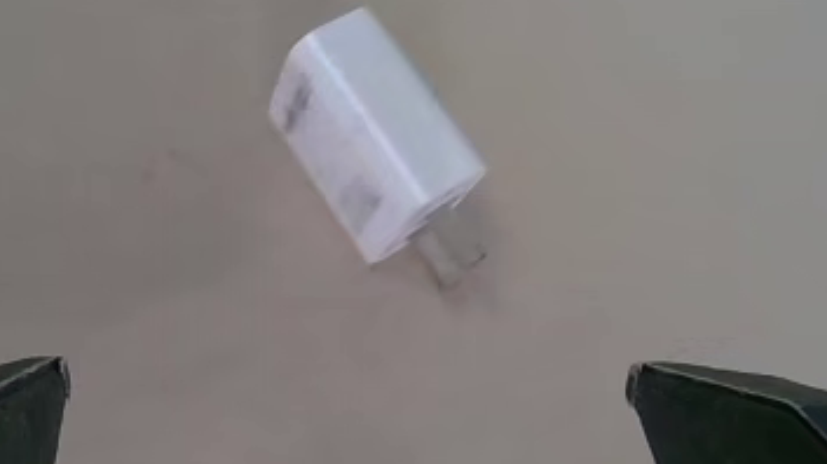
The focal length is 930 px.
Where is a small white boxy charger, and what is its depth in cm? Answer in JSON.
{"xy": [359, 116], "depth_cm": 20.0}
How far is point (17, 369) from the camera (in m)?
0.10
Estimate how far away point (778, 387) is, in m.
0.08
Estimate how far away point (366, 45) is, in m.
0.20
